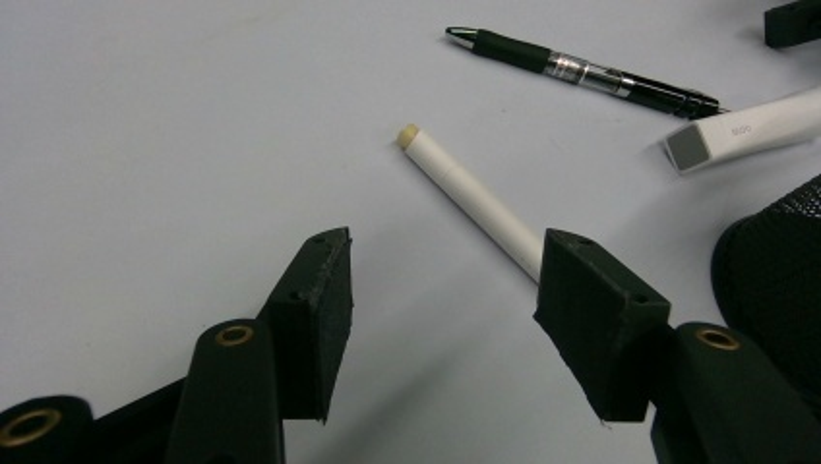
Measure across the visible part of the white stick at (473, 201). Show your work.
Actual size ≈ 1.3 cm
Edges: (464, 211), (487, 188)
Size in pixels = √((487 − 464)² + (211 − 188)²) = 33 px
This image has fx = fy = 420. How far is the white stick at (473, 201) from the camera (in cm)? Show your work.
Distance from the camera = focal length × actual size ÷ size in pixels = 420 × 1.3 ÷ 33 = 16.5 cm
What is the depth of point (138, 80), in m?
0.195
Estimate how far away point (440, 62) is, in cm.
21.6
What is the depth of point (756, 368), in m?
0.061
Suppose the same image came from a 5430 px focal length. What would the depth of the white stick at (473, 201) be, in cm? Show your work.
Distance from the camera = focal length × actual size ÷ size in pixels = 5430 × 1.3 ÷ 33 = 213.9 cm
